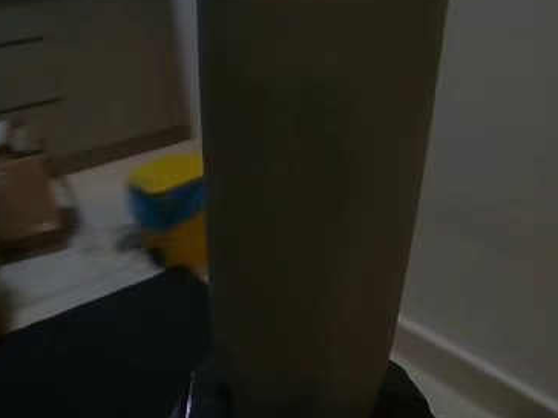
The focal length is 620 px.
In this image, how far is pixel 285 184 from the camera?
0.063 metres

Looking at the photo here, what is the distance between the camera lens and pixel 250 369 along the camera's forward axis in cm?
7.3

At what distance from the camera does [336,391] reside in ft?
0.240

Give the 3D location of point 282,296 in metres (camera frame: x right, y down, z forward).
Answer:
(0.000, 0.010, 0.067)

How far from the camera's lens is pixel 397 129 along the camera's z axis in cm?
6.5

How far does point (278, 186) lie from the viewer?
6.4 centimetres

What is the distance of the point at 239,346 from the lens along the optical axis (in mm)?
72

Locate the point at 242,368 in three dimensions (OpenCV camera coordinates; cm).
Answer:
(-0.4, 1.9, 7.3)

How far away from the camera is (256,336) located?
0.070 m

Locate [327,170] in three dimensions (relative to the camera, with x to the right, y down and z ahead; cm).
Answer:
(0.5, -0.4, 6.3)

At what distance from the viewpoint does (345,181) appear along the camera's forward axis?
0.208 ft

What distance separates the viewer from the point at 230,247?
2.69 inches
